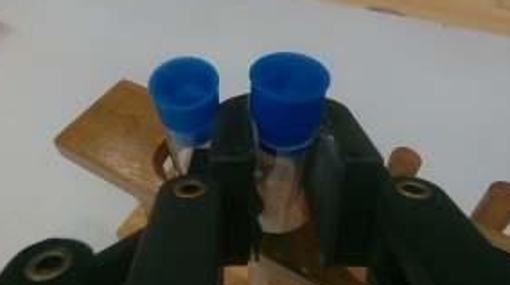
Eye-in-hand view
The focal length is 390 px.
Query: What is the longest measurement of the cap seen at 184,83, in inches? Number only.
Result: 0.7
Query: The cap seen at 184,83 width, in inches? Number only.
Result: 0.5
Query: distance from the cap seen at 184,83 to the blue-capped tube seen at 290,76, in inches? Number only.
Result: 0.9
